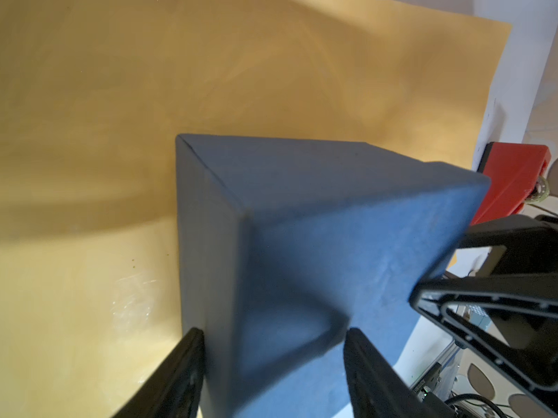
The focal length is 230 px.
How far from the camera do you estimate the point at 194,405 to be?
8.3 cm

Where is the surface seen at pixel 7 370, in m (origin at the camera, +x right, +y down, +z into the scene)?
(-0.127, 0.070, 0.107)

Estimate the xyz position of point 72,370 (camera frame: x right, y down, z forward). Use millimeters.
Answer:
(-109, 80, 122)

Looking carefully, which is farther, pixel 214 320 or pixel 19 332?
pixel 19 332

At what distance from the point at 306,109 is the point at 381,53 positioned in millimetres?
80

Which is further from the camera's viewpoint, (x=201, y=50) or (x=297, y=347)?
(x=201, y=50)

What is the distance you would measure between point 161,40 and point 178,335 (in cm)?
15.8

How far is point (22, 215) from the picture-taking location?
0.319 ft

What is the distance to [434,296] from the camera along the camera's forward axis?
143 millimetres

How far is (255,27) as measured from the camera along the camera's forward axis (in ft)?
0.43

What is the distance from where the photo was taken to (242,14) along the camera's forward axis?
12.5cm

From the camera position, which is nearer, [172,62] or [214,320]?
[214,320]

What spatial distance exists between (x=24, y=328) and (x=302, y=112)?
0.605ft

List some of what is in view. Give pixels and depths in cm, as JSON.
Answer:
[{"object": "red dispenser", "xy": [507, 173], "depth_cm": 35.7}]

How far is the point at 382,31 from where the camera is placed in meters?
0.18

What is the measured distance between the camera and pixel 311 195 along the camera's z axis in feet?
0.25

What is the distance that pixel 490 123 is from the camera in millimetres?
371
